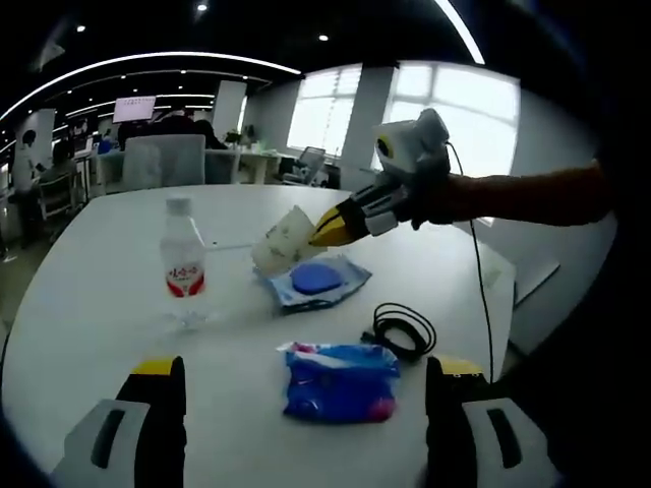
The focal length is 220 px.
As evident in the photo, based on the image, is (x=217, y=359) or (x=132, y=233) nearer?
(x=217, y=359)

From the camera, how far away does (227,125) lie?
14.572 ft

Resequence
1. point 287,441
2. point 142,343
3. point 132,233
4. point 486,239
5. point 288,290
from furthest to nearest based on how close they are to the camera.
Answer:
point 486,239 → point 132,233 → point 288,290 → point 142,343 → point 287,441

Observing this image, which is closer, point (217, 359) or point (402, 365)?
point (217, 359)

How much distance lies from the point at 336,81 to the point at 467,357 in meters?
4.53

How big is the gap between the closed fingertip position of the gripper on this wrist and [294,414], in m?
0.13

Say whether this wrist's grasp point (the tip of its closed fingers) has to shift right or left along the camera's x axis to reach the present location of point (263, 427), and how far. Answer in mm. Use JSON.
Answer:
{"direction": "left", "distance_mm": 51}

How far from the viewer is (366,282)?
0.44 metres

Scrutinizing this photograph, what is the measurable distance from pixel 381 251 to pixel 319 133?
154.09 inches

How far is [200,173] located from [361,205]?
107.1cm

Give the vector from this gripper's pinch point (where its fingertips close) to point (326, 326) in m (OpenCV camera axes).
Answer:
(0.018, 0.052, 0.191)

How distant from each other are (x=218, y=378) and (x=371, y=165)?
3.23 m

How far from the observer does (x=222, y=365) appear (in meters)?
0.22

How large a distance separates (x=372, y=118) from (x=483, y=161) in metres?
1.78

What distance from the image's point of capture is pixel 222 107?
13.579 feet

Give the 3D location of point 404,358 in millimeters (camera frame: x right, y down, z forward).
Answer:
(132, 148, 279)

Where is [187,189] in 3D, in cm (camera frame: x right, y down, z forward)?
(-55.1, -29.8, 78.1)

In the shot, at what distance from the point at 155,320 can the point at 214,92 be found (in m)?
6.44

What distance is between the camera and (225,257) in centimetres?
41.8

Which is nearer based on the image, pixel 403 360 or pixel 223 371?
pixel 223 371

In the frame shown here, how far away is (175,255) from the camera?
0.634 feet

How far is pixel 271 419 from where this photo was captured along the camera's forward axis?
0.592 ft

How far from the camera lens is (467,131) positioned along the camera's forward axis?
1.67 m

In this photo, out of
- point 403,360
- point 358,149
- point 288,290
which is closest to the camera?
point 403,360

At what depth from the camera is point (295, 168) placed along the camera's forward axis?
2920 millimetres

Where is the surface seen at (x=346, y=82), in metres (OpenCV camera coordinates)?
(0.558, -3.187, 2.924)

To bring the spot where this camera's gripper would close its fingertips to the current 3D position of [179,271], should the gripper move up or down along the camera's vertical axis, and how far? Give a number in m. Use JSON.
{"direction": "up", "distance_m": 0.036}
